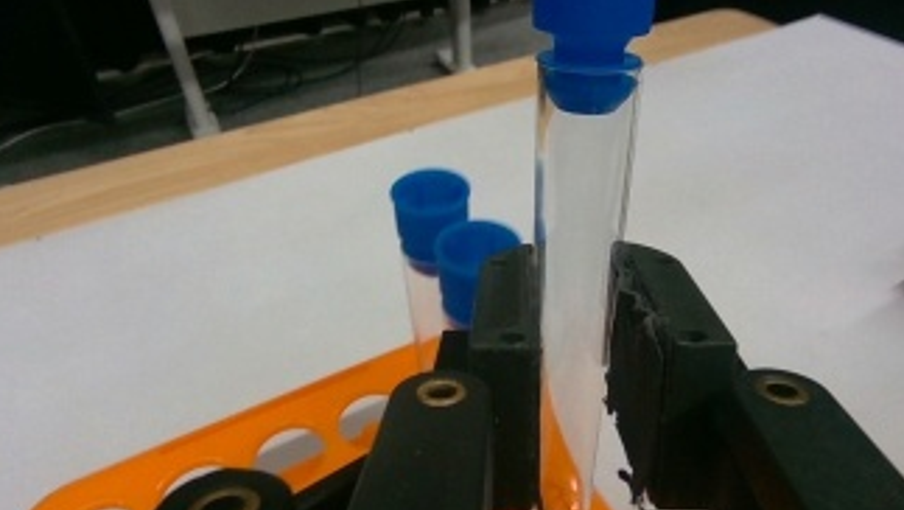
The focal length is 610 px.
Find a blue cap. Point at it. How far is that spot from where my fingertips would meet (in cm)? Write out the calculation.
Where the fingertips would meet: at (569, 318), depth ~ 11.4 cm
Blue cap: at (471, 242), depth ~ 11.6 cm
Forward = object depth - fingertip depth = 11.6 - 11.4 = 0.2 cm
Right of the fingertips ~ -1.8 cm
Down from the fingertips ~ -1.4 cm
Straight-line distance = sqrt(forward**2 + right**2 + down**2) = sqrt(0.2**2 + (-1.8)**2 + (-1.4)**2) = 2.3 cm
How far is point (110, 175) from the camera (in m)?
0.367
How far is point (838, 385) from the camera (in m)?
0.236
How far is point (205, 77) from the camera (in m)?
1.807
